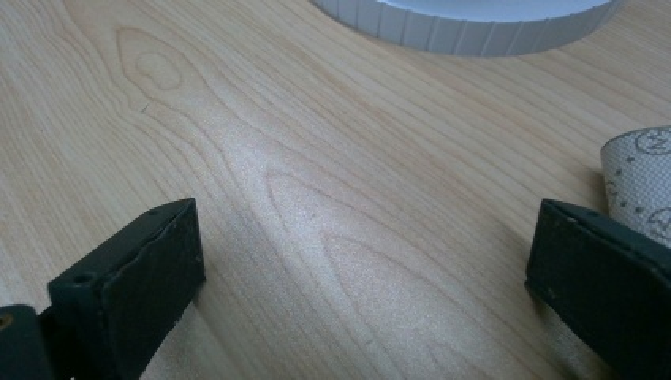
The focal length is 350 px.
Input: Of the two, pixel (331, 282) and pixel (644, 345), which one is farther back?
Output: pixel (331, 282)
Input: Pixel (201, 195) or pixel (310, 357), farther from camera?
Output: pixel (201, 195)
Input: How far into the scene is the pale patterned cloth located at (641, 176), counting from the camera?
Output: 8.8 cm
Input: From the camera, how far is pixel (109, 246)?
Output: 6.1 cm
Input: How far is the pale patterned cloth located at (641, 176) located from pixel (442, 94)?
Output: 6.3 cm
